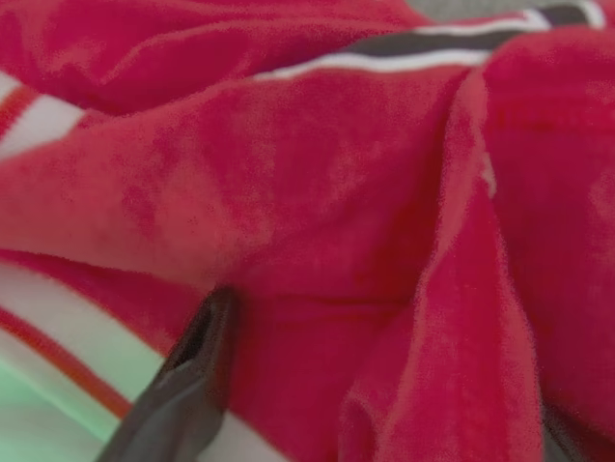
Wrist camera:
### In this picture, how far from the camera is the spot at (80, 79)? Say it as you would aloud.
Eleven centimetres.

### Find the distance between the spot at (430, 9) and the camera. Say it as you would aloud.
Eleven centimetres.

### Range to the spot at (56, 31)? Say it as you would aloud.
Eleven centimetres.

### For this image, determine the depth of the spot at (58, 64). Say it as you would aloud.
Eleven centimetres.

